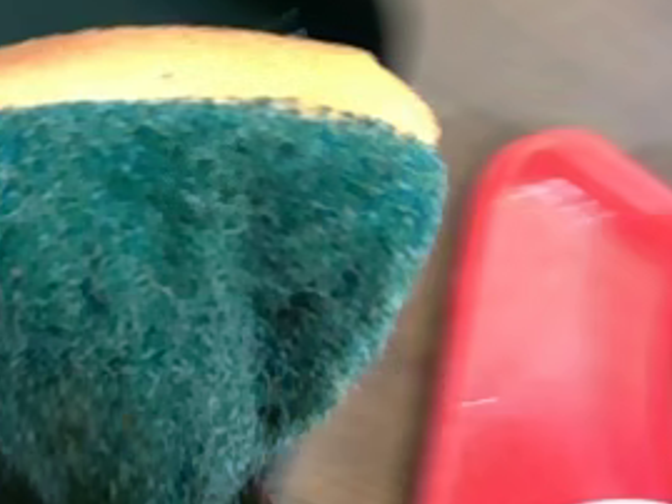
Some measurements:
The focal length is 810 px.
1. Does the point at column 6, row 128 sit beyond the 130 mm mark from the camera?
nope
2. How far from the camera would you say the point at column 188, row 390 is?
65 mm
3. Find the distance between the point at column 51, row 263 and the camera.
61 mm
